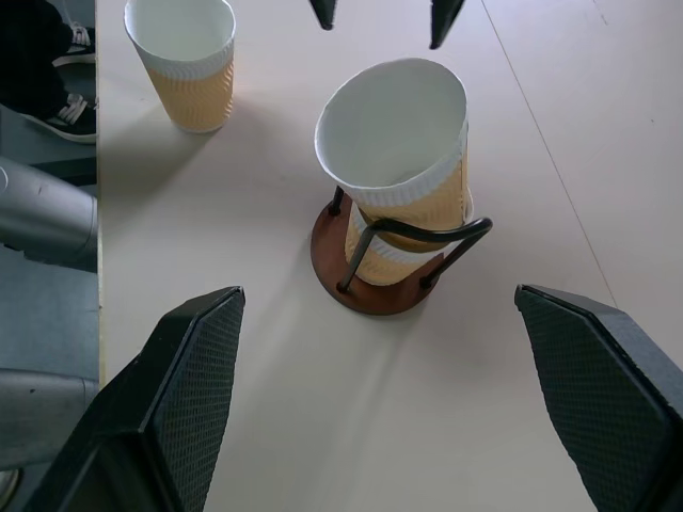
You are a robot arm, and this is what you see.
| width (the paper cup located at column 392, row 127) | 74 mm |
